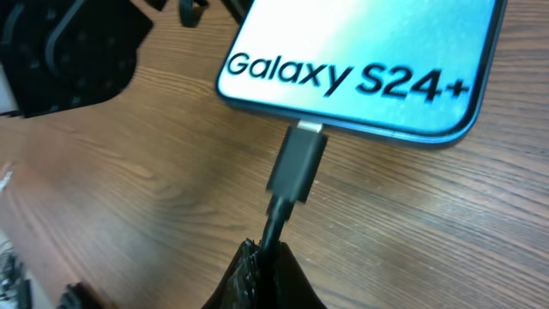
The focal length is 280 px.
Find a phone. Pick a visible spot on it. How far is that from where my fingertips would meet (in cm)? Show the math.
Where the fingertips would meet: pixel (271, 255), depth ≈ 9.5 cm
Phone: pixel (371, 67), depth ≈ 7.3 cm
Forward = object depth - fingertip depth = 7.3 - 9.5 = -2.2 cm
Right of the fingertips ≈ 2.6 cm
Down from the fingertips ≈ -5.7 cm
Straight-line distance = sqrt(forward^2 + right^2 + down^2) = sqrt((-2.2)^2 + 2.6^2 + (-5.7)^2) = 6.6 cm
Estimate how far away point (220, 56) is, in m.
0.425
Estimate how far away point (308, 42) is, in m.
0.083
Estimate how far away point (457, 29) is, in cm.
6.8
